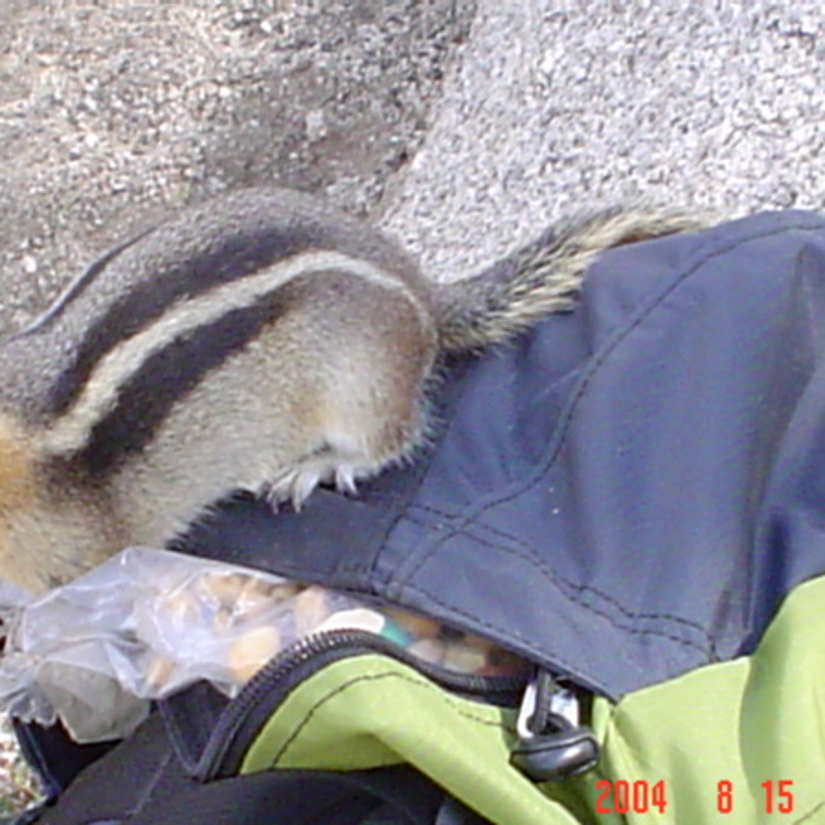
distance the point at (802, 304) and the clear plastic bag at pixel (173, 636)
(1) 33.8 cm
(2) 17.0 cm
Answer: (2) 17.0 cm
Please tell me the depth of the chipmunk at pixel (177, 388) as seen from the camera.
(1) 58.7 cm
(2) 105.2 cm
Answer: (1) 58.7 cm
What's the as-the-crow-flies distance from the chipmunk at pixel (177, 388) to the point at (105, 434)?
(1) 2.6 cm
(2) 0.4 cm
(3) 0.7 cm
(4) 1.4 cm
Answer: (1) 2.6 cm
